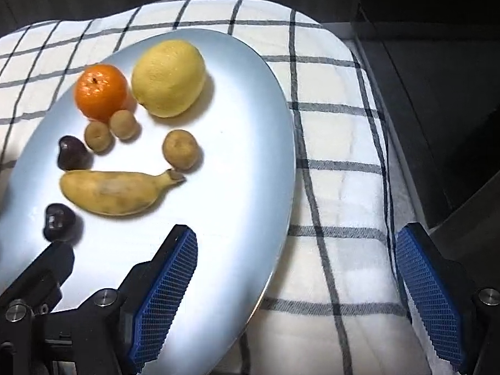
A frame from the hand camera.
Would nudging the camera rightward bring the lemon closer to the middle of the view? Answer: No
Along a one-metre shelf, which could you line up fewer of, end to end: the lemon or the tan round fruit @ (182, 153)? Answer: The lemon
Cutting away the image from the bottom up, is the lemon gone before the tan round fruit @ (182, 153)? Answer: No
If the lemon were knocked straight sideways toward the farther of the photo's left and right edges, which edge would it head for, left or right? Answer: Right
